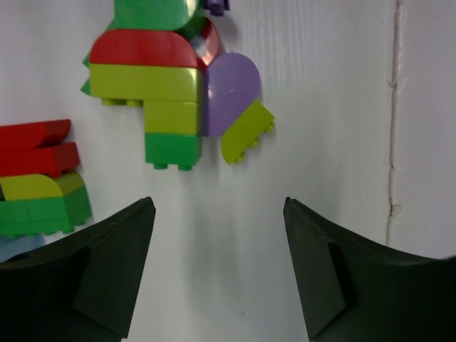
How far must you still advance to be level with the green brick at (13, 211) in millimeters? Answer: Looks like 35 mm.
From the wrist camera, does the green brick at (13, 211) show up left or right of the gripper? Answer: Left.
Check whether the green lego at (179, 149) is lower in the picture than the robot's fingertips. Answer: No.
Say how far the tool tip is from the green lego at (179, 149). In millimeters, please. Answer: The fingertips are 45 mm from the green lego at (179, 149).
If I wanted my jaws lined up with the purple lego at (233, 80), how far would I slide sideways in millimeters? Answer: It comes to 9 mm to the right.
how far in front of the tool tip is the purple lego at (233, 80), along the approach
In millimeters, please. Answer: The purple lego at (233, 80) is 88 mm ahead.
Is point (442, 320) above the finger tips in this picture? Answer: No.
